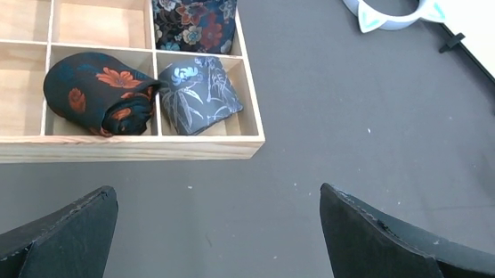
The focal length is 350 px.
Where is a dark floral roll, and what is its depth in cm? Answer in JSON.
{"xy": [195, 12], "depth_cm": 38.7}
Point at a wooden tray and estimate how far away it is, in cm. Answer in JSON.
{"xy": [17, 3], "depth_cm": 41.7}
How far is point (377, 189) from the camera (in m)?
0.45
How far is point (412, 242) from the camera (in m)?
0.08
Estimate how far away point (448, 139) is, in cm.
52.6
